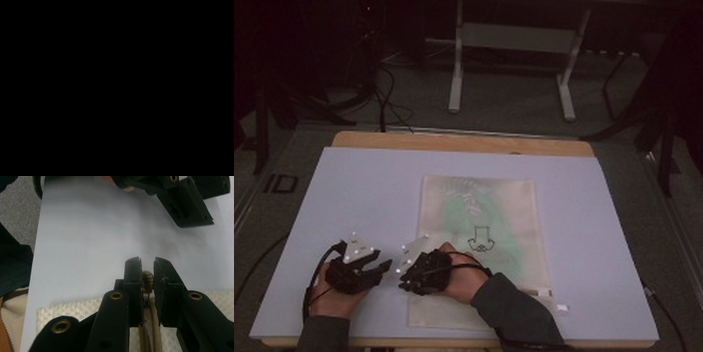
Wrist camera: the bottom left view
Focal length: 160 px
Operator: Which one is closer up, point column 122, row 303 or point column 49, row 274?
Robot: point column 122, row 303
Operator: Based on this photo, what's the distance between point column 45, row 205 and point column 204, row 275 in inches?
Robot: 6.5 inches
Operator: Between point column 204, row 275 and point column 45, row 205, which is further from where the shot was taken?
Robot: point column 45, row 205
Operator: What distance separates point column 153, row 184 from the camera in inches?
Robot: 4.3 inches
